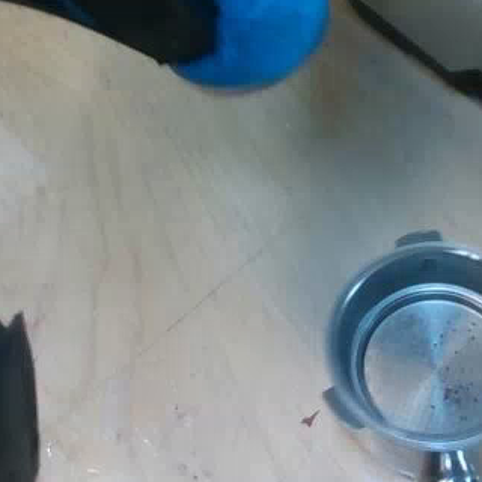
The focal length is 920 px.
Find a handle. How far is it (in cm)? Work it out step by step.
Pixel: (448, 478)
Edges: (420, 475), (475, 475)
Size in the image = 475 - 420 = 55 px
Physical size: about 1.4 cm
Distance = focal length * physical size / size in the image = 920 * 1.4 / 55 = 23.4 cm
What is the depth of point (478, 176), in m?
0.32
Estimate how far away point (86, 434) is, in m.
0.29
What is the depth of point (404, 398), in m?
0.27
